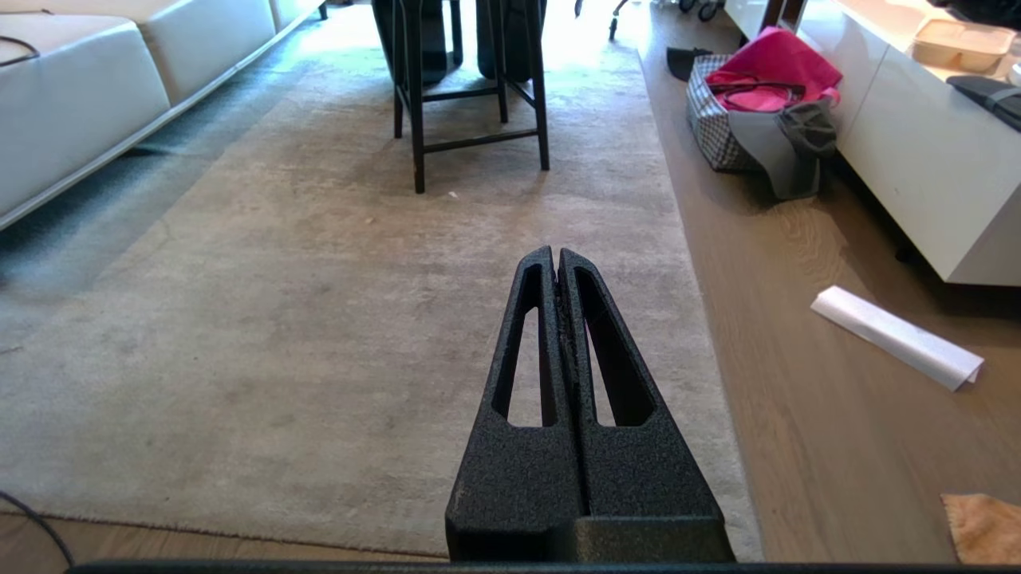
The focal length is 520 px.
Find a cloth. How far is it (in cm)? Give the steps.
Pixel: (774, 60)
Edge pixels: (719, 69), (835, 69)
Size in the image = 835 - 719 = 116 px
Real size ~ 37.6 cm
Distance from the camera = focal length * real size / size in the image = 520 * 37.6 / 116 = 168.6 cm
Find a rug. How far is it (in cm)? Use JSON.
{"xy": [253, 300], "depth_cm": 116.0}
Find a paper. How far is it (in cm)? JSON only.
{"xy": [927, 351], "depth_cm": 101.4}
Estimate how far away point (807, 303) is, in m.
1.168
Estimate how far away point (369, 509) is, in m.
0.821
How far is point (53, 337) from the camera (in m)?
1.070
